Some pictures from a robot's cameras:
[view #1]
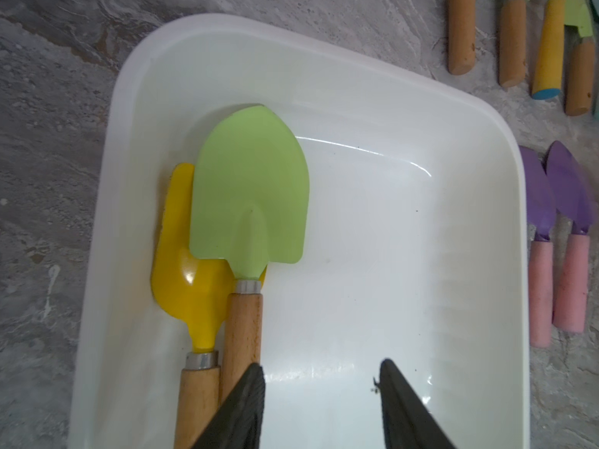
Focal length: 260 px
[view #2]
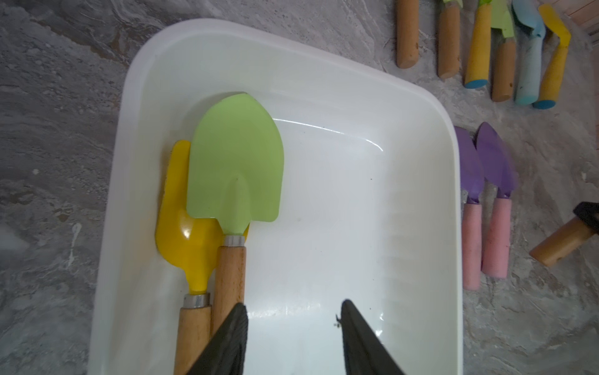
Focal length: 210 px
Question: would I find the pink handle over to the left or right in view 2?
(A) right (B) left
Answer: A

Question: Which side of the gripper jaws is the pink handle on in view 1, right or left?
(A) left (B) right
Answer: B

